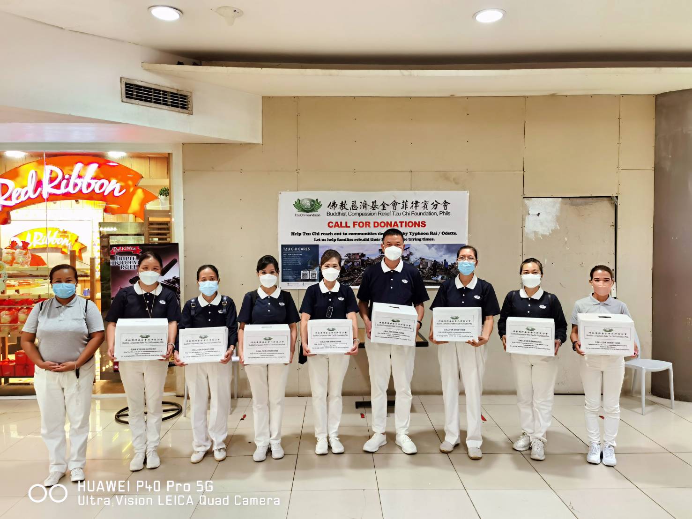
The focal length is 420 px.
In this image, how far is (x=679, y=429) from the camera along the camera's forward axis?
378 cm

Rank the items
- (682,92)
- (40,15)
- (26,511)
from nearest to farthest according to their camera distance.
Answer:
(26,511) → (40,15) → (682,92)

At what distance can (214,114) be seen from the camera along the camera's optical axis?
4223 mm

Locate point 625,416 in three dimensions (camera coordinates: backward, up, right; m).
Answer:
(-4.09, -1.52, 2.70)

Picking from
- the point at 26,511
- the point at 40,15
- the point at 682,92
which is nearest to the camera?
the point at 26,511

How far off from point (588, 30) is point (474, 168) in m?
1.56

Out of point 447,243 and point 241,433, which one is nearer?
point 241,433

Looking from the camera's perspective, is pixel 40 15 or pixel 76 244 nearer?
pixel 40 15

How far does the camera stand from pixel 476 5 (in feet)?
10.2

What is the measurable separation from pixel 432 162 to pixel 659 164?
8.00 ft

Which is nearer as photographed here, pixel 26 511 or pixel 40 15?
pixel 26 511

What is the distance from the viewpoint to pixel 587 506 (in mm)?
2668

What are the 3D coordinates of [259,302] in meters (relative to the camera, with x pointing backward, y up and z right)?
(-3.26, -0.33, -0.66)

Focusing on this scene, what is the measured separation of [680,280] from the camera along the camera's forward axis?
445cm

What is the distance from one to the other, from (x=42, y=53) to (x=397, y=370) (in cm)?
371

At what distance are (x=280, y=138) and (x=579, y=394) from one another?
4334 mm

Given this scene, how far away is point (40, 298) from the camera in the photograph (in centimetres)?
471

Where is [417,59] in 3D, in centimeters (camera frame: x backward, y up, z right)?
(-418, 197, 71)

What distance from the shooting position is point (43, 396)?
2969 mm

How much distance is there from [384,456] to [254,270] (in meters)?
2.33

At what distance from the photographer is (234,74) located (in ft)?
12.8

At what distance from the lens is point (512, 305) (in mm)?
3338

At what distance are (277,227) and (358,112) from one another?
1.52m
